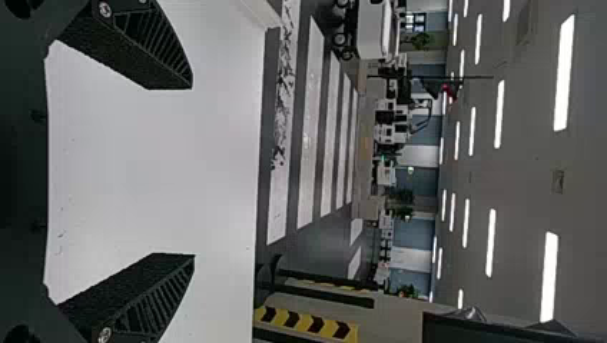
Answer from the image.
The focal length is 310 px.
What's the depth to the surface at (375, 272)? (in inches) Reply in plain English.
The camera is separated from the surface at (375, 272) by 444 inches.
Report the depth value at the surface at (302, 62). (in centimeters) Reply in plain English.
The surface at (302, 62) appears at a camera distance of 307 centimeters.
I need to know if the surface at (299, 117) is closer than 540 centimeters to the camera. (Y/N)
Y.
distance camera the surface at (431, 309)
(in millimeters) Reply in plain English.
The surface at (431, 309) has a depth from the camera of 2613 millimeters.
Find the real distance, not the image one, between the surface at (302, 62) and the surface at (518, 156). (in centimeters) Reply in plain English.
The distance of the surface at (302, 62) from the surface at (518, 156) is about 375 centimeters.
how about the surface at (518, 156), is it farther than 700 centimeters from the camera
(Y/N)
N.
